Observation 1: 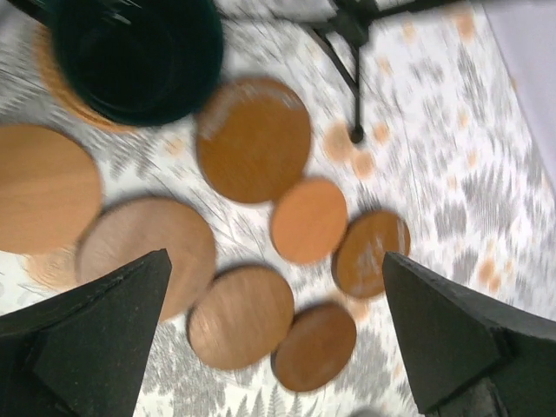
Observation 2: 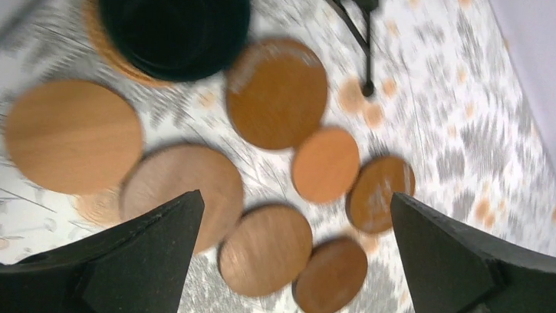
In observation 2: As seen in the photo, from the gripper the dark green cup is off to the left.
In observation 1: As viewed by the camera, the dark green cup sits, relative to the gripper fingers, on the left.
